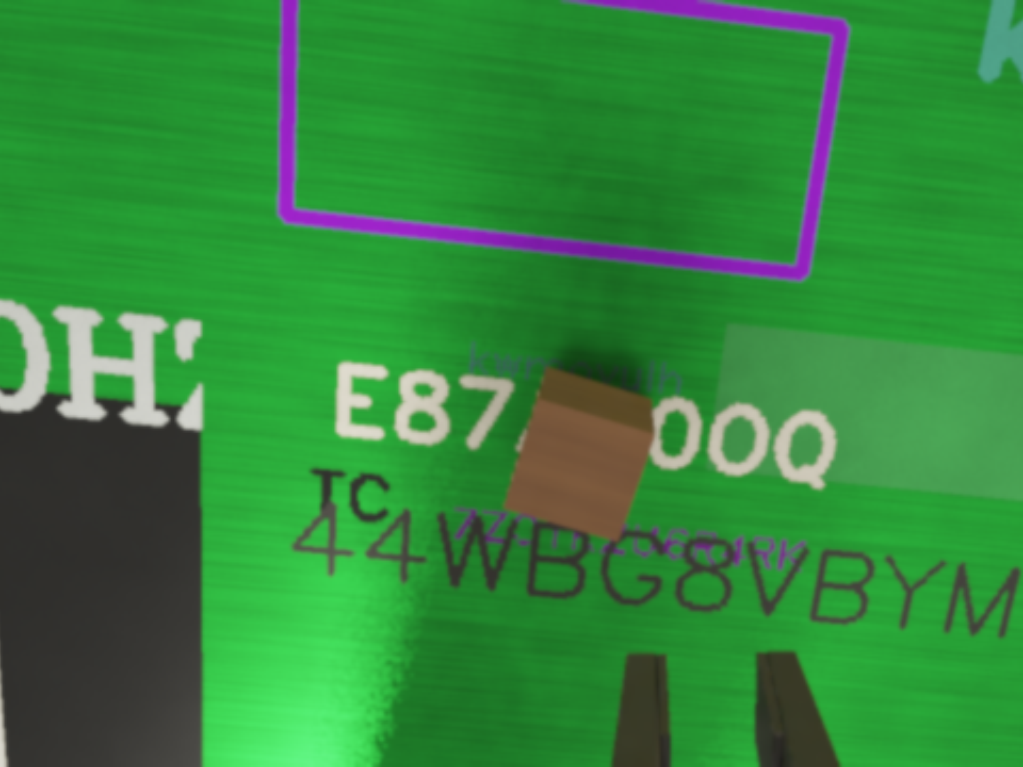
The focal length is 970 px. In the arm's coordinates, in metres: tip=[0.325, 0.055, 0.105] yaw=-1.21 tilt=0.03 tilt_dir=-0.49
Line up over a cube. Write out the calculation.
Cube: pixel (582, 454)
Going straight down, the gripper lands at: (672, 458)
Offset right in the image ~ -0.022 m
Offset up in the image ~ 0.012 m
Image right, in the arm's axes = (cos(yaw), sin(yaw)) = (cos(-1.21), sin(-1.21)) = (0.353, -0.936)
Image up, in the arm's axes = (-sin(yaw), cos(yaw)) = (0.936, 0.353)
Move = offset right * image right + offset up * image up = -0.022 * (0.353, -0.936) + 0.012 * (0.936, 0.353) = (0.003, 0.025) m
Goal = tip + move = (0.325, 0.055) + (0.003, 0.025) = (0.328, 0.080) m
Distance to move = sqrt(0.003**2 + 0.025**2) = 0.025 m
Already lined up (within 0.02 m)? 0.025 >= 0.02, so no
